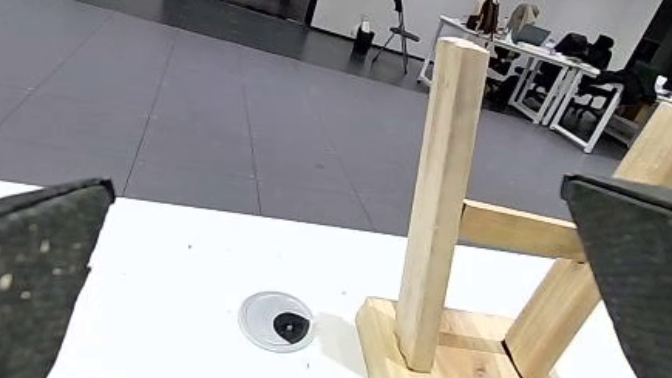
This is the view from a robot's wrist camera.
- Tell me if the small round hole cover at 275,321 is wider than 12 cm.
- nope
